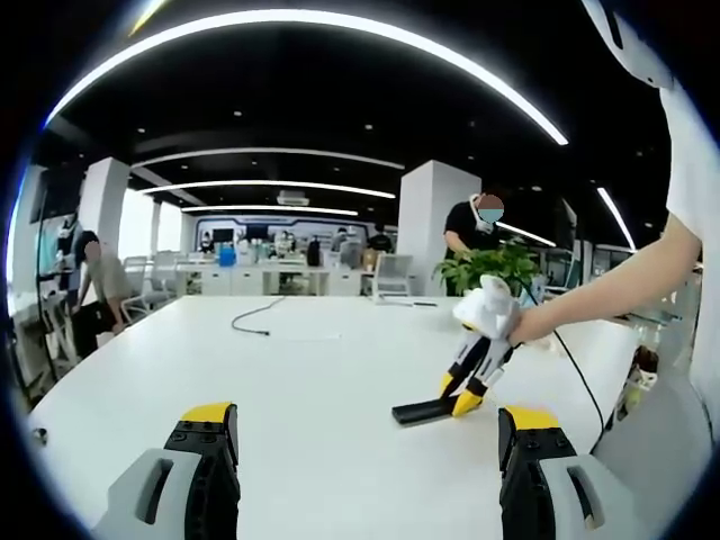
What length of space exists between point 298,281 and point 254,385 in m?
4.488

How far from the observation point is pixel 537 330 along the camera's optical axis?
0.874 feet

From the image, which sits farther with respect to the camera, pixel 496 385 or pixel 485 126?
pixel 485 126

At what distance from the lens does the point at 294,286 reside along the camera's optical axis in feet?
14.908

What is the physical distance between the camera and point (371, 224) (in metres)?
5.210

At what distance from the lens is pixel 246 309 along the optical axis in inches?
31.28

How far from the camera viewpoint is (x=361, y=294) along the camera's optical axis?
297.9 centimetres

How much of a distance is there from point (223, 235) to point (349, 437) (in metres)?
5.509

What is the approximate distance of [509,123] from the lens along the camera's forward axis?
1836 millimetres

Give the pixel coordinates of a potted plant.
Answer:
(489, 270)

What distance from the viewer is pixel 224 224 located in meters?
4.662

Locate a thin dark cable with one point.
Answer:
(266, 333)

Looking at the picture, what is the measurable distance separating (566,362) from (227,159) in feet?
15.387

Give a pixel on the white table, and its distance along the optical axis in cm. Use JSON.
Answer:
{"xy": [282, 370], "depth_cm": 41.2}

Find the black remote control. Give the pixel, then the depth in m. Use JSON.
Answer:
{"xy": [425, 412], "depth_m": 0.305}

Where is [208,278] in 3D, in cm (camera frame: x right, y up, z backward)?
(-185.7, 14.4, -222.1)

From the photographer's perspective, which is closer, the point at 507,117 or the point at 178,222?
the point at 507,117

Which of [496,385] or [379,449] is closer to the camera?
[379,449]

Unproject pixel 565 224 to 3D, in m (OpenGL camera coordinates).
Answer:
(1.482, 0.515, -1.338)

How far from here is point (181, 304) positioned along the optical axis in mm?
757

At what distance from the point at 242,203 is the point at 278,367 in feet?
18.274
